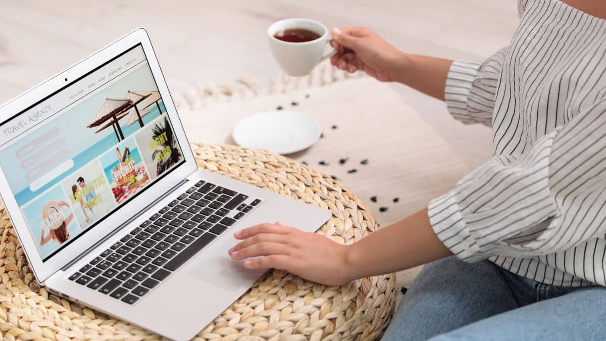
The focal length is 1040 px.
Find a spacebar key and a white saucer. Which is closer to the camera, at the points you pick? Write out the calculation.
Spacebar key: at (189, 252), depth ≈ 134.6 cm
White saucer: at (278, 132), depth ≈ 202.6 cm
Comparison: 134.6 < 202.6
Closer to the camera: spacebar key
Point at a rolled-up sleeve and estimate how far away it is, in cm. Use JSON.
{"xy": [473, 89], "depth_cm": 161.1}
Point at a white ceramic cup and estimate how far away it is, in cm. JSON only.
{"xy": [299, 50], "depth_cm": 168.3}
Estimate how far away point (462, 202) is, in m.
1.242
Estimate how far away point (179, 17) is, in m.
2.607
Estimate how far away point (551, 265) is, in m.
1.276
